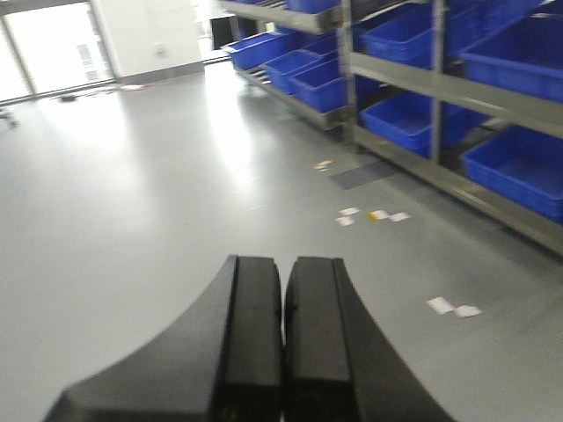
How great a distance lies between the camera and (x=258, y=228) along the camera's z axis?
6.301ft

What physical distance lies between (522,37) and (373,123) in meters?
0.71

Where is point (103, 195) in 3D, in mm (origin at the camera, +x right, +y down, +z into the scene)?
(-916, 23, 2364)

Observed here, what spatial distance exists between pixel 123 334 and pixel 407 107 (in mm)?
1614

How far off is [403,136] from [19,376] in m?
1.68

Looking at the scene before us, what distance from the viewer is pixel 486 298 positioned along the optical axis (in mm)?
1421

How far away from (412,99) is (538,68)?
87.4cm

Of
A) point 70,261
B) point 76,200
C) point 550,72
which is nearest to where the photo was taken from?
point 550,72

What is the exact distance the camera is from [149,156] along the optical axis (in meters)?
2.78

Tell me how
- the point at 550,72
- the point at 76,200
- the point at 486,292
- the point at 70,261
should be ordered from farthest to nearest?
the point at 76,200 > the point at 70,261 > the point at 486,292 > the point at 550,72

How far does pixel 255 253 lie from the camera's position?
1759mm

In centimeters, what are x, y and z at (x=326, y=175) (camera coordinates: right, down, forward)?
(28.4, -8.4, 227.8)

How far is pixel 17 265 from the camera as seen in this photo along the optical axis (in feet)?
6.18

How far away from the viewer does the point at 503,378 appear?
46.04 inches

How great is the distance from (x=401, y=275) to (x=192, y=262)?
80.9cm

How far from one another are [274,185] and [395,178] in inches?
23.77

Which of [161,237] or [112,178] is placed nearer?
[161,237]

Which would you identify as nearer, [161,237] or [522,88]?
[522,88]

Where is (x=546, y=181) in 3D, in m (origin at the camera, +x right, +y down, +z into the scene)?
(1.000, -0.036, 1.606)

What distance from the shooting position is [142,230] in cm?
200.6

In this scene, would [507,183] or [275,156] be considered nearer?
[507,183]

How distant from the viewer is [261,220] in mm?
1977

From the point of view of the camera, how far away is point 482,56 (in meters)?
1.42
